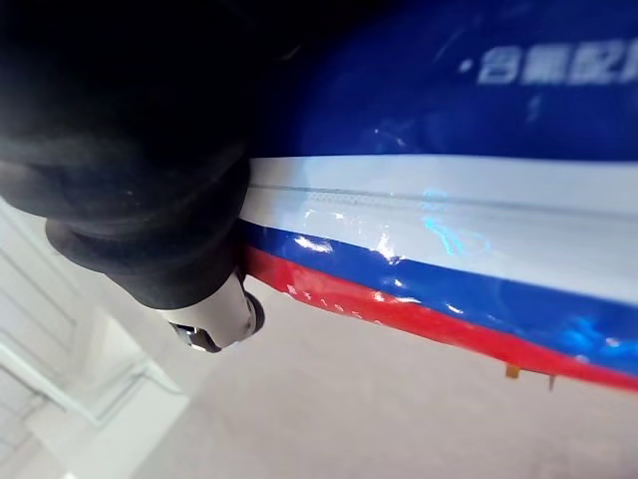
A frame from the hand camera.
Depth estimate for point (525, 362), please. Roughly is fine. Somewhere near 6 centimeters.
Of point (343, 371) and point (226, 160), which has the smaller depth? It looks like point (226, 160) is nearer.
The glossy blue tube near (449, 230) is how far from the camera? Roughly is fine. The glossy blue tube near (449, 230) sits about 6 centimeters away.
